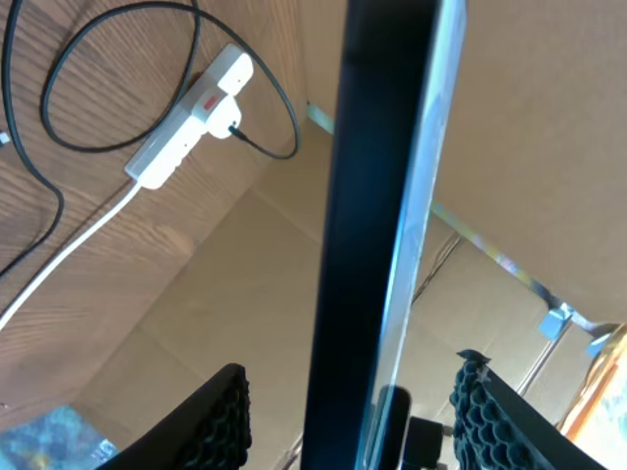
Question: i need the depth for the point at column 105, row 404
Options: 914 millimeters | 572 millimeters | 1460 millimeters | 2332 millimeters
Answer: 914 millimeters

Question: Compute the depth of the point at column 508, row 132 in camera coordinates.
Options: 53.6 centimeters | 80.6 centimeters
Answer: 53.6 centimeters

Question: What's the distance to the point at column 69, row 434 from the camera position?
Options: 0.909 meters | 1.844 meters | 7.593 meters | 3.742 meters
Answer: 0.909 meters

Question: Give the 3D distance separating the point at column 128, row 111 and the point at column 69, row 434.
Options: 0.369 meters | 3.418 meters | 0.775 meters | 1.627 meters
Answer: 0.775 meters

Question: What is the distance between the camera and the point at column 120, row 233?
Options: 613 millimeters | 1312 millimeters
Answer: 613 millimeters

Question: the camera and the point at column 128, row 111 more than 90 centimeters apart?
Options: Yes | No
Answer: No

